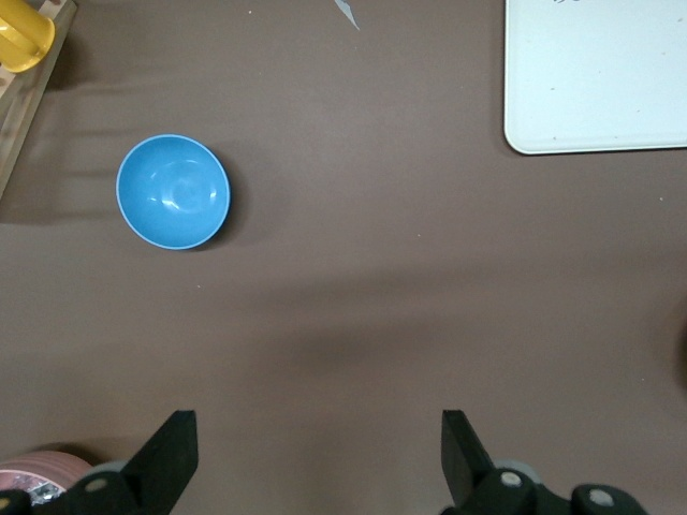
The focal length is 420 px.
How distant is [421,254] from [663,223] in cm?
32.2

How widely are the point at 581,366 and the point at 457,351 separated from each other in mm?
175

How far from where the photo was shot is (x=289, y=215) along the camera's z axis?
0.542 m

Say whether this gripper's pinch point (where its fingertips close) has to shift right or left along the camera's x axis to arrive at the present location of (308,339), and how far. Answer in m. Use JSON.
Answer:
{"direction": "left", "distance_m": 0.042}

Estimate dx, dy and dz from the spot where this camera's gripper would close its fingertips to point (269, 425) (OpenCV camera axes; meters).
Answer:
(-0.099, 0.170, 0.426)

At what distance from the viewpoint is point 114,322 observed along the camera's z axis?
56.6 centimetres

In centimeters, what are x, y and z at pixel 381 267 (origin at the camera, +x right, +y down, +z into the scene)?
(4.6, 0.7, 55.2)

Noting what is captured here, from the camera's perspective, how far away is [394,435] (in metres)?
0.592

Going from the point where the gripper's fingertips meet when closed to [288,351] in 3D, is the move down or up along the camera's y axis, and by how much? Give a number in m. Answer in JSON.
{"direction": "down", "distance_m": 0.060}

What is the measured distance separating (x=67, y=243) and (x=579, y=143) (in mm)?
680

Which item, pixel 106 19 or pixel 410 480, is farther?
pixel 410 480

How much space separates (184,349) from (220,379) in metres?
0.065

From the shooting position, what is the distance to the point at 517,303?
56.0 centimetres

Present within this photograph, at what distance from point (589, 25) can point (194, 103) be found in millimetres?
496

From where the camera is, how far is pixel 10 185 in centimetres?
53.7

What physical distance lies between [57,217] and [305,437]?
45.0cm

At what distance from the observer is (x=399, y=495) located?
0.607 metres

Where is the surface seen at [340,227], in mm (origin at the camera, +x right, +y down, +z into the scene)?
(-8, -45, 544)

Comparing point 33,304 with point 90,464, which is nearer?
point 33,304

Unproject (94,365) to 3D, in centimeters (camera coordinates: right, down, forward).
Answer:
(-35.2, 14.4, 57.7)

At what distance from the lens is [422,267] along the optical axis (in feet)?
1.812

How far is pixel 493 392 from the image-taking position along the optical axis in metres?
0.580

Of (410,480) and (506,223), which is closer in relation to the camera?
(506,223)

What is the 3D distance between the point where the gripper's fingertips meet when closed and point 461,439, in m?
0.059

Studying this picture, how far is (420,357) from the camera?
0.572 metres

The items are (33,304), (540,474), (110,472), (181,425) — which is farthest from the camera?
(540,474)

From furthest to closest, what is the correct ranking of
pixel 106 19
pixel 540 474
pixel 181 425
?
1. pixel 540 474
2. pixel 106 19
3. pixel 181 425
